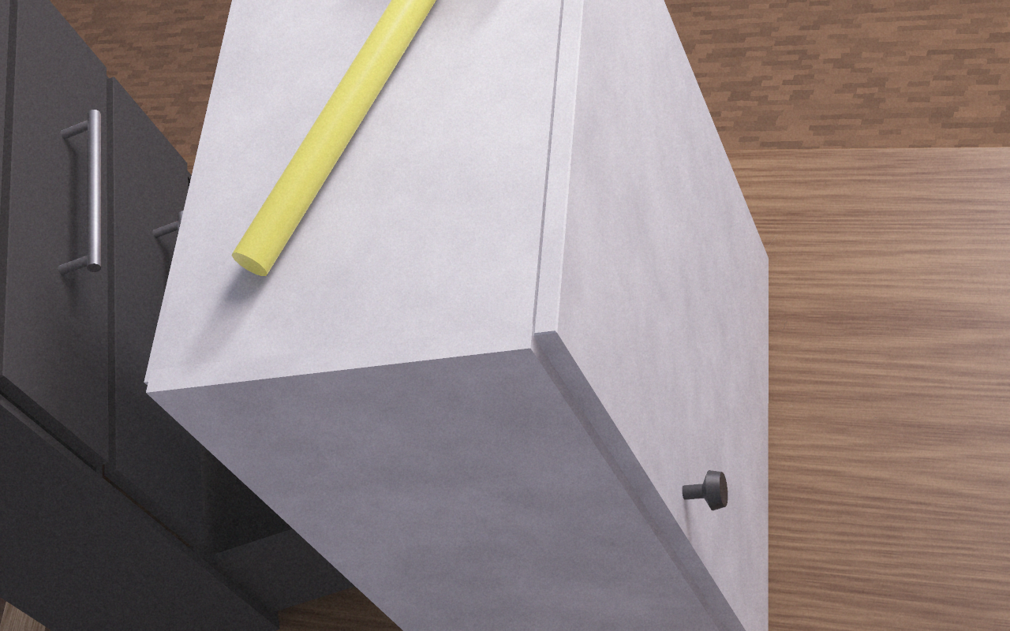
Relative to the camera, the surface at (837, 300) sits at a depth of 5 ft.
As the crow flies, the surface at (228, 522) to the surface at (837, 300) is 2 ft.
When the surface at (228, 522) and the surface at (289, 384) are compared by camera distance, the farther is the surface at (228, 522).
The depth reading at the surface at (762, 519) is 4 ft.
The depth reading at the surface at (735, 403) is 4 ft.
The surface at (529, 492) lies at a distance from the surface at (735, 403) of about 1 ft.
